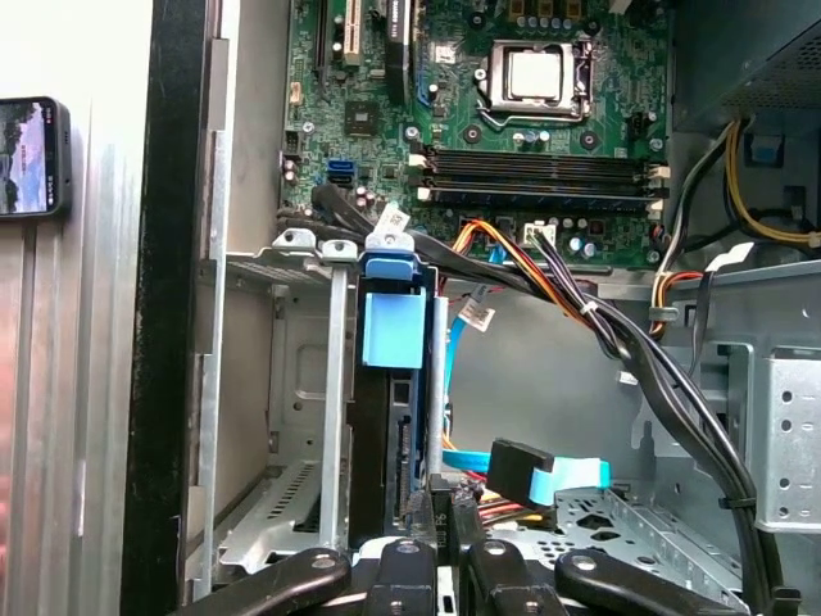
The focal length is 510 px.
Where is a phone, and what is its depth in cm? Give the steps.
Pixel: (32, 154)
Edges: (35, 96), (35, 217)
Apparent span = 217 - 96 = 121 px
Physical span: about 7.9 cm
Distance from the camera = focal length * physical span / apparent span = 510 * 7.9 / 121 = 33.3 cm
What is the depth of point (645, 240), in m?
0.322
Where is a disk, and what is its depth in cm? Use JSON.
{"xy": [391, 325], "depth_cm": 18.0}
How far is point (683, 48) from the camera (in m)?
0.323
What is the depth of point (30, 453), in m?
0.336
